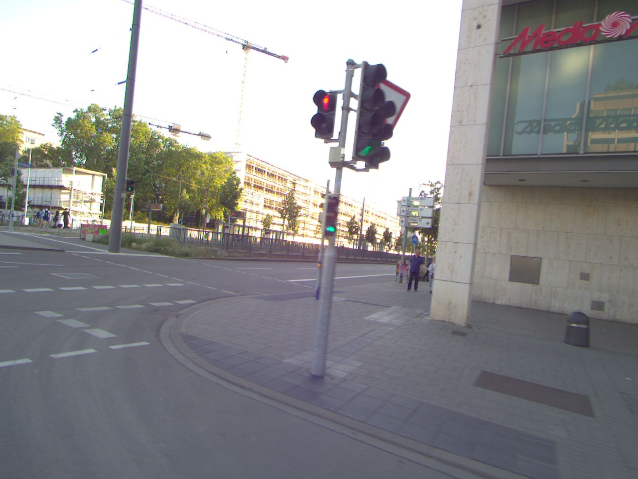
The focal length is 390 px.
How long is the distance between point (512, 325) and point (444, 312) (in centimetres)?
206

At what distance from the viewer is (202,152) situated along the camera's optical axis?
79315 millimetres

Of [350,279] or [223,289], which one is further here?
[350,279]

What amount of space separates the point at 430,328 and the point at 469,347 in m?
1.36

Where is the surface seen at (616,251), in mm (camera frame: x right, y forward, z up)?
(9566, 13096, -386)

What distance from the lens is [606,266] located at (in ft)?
43.2

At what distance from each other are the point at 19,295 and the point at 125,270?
214 inches

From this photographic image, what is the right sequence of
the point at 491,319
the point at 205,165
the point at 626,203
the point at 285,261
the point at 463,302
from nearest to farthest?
the point at 463,302 < the point at 491,319 < the point at 626,203 < the point at 285,261 < the point at 205,165

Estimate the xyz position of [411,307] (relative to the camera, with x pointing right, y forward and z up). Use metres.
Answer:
(2.73, 11.76, -1.93)

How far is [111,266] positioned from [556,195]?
49.9ft

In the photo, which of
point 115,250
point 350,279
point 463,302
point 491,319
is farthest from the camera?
point 350,279

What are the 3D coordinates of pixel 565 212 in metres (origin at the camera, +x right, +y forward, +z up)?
(8.34, 13.76, 0.88)

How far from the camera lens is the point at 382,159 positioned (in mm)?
4933

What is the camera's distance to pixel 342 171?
4760 millimetres

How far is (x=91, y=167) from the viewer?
64617 millimetres

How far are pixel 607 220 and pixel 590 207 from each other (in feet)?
2.08

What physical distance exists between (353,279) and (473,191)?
41.0 feet

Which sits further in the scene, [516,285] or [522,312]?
[516,285]

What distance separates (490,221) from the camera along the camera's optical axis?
1472 cm

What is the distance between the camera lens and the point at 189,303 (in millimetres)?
8542

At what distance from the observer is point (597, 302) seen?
13.2 metres

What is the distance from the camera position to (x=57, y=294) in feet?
24.7

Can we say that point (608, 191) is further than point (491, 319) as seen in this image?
Yes
